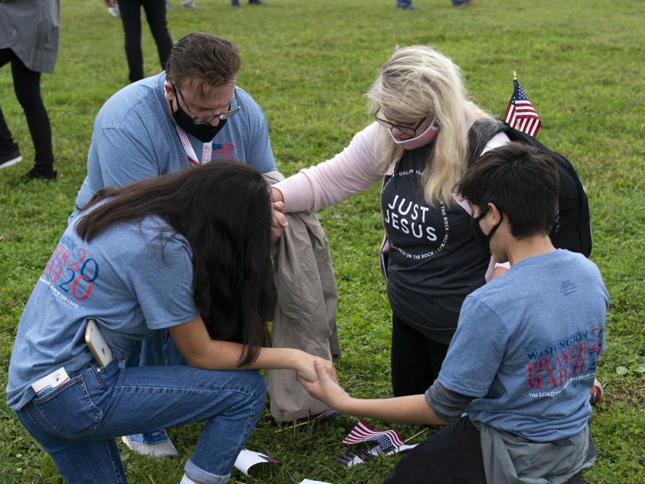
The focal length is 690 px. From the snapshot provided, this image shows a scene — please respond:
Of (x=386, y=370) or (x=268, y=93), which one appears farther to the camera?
(x=268, y=93)

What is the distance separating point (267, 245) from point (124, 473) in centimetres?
101

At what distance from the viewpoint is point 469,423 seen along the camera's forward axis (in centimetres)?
219

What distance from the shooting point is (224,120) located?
110 inches

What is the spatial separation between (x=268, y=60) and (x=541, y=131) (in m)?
4.35

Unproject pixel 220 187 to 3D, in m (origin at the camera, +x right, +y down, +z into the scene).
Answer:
(-0.30, -0.16, 2.06)

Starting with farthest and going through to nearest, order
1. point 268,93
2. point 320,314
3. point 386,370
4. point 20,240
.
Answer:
point 268,93 → point 20,240 → point 386,370 → point 320,314

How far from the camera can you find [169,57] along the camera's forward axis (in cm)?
268

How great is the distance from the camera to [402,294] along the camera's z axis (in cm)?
283

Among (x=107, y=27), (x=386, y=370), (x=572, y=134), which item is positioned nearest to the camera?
(x=386, y=370)

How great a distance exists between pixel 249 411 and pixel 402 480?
56cm

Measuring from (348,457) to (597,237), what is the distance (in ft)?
8.95

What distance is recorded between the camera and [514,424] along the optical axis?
201 centimetres

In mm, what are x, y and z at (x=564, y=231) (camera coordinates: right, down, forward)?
(865, -37, 2460)

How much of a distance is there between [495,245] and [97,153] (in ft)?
5.40

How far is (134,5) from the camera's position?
7.26 m

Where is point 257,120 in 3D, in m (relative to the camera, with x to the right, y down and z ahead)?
(-0.28, -0.52, 2.99)

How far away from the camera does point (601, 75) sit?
28.6 ft

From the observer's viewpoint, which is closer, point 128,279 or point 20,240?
point 128,279

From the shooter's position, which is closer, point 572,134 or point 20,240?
point 20,240

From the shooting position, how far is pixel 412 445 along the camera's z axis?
9.86ft

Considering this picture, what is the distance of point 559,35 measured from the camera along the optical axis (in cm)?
1103

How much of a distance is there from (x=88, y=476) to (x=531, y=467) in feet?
4.77
